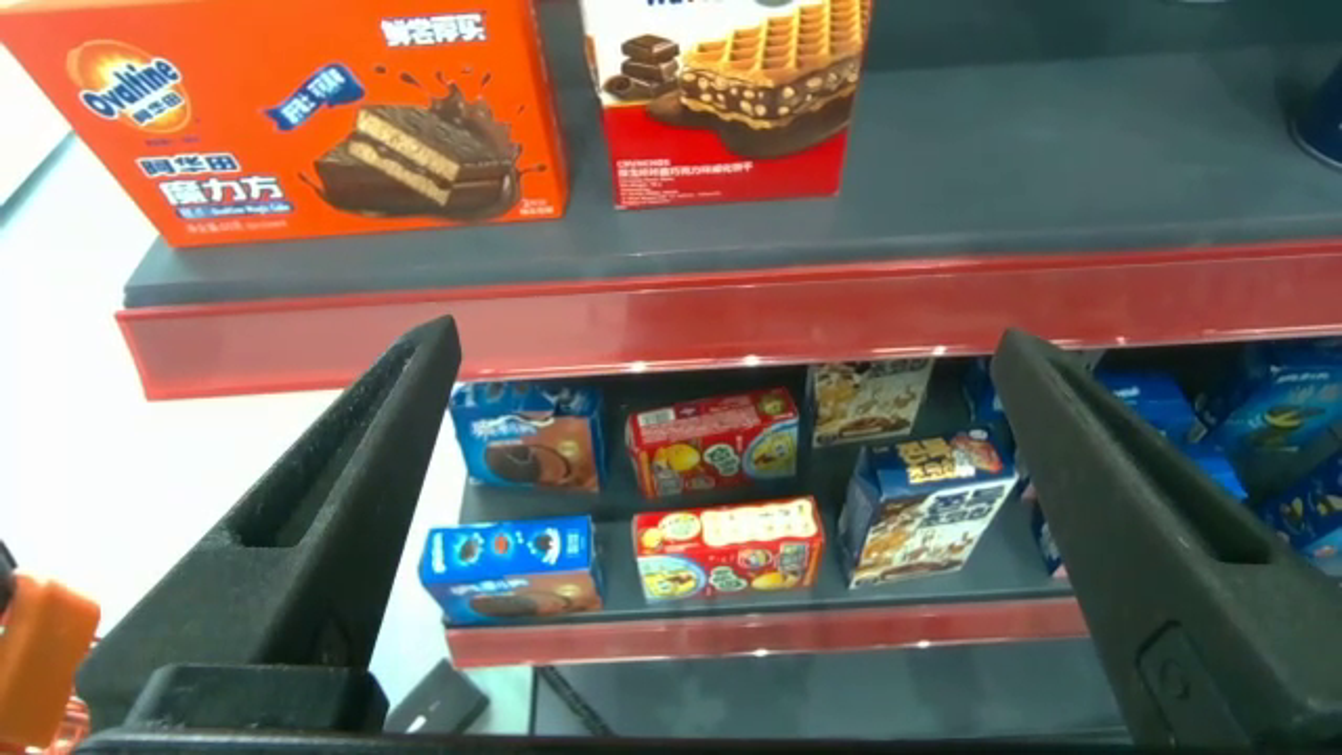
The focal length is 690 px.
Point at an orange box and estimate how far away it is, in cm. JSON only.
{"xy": [315, 116], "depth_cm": 23.3}
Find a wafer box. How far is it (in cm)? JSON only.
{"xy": [722, 95], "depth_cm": 23.9}
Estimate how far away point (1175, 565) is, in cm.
8.0
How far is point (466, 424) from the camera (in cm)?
59.5
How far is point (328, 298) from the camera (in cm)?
26.1
